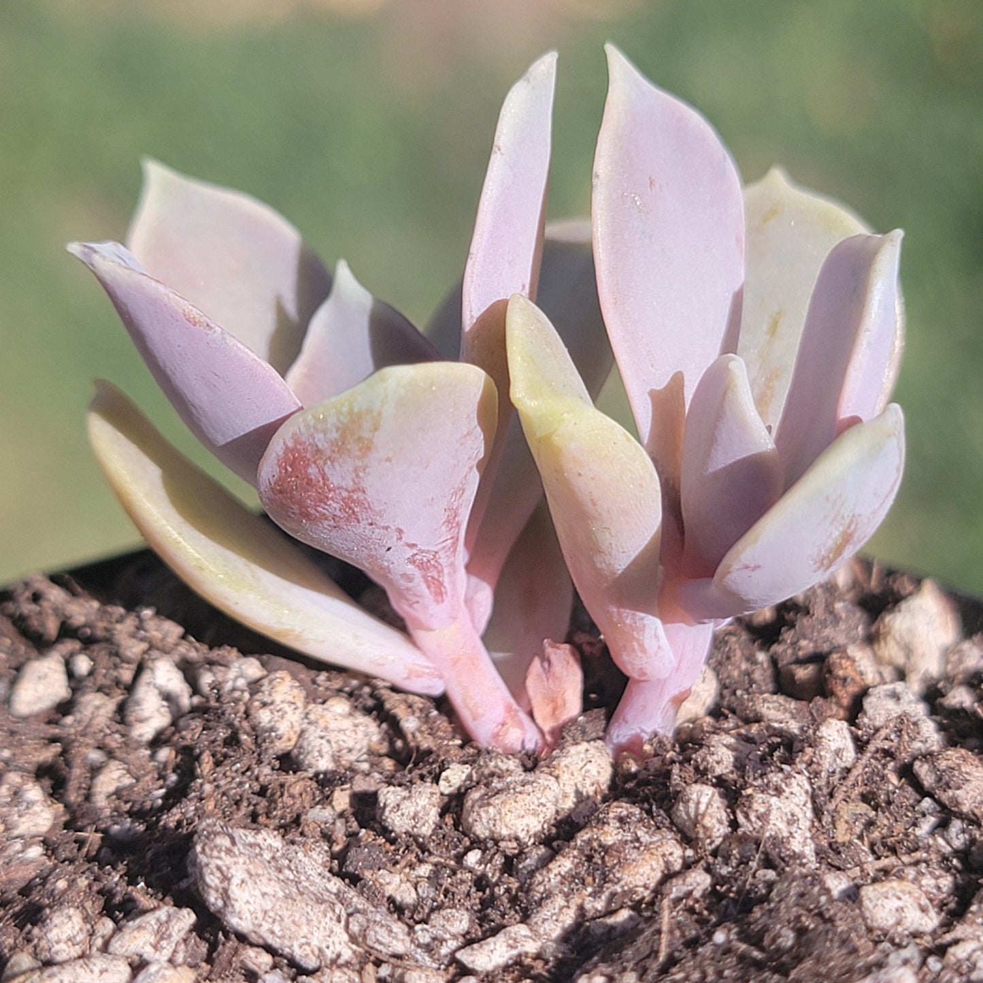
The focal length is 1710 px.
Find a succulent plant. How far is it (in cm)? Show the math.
Position in the image: (454, 448)
Endpoints: (94, 448), (890, 389)
Span in the image = sqrt((890 - 94)^2 + (448 - 389)^2) = 798 px
Actual span: about 5.0 cm
Distance from the camera = focal length * actual span / span in the image = 1710 * 5.0 / 798 = 10.7 cm
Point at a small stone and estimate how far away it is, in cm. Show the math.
Position in the image: (290, 898)
Endpoints: (194, 850), (424, 965)
Span in the image = sqrt((424 - 194)^2 + (965 - 850)^2) = 257 px
Actual span: about 1.5 cm
Distance from the camera = focal length * actual span / span in the image = 1710 * 1.5 / 257 = 10.0 cm
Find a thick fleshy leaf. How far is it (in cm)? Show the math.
Position in the image: (488, 305)
Endpoints: (479, 627), (539, 61)
Span in the image = sqrt((539 - 479)^2 + (627 - 61)^2) = 569 px
Actual span: about 3.5 cm
Distance from the camera = focal length * actual span / span in the image = 1710 * 3.5 / 569 = 10.5 cm
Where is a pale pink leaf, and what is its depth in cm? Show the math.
Position in the image: (662, 237)
Endpoints: (615, 48), (647, 443)
Span in the image = sqrt((647 - 615)^2 + (443 - 48)^2) = 396 px
Actual span: about 2.5 cm
Distance from the camera = focal length * actual span / span in the image = 1710 * 2.5 / 396 = 10.8 cm
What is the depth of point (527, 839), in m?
0.11
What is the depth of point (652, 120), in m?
0.10
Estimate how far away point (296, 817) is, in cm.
10.9
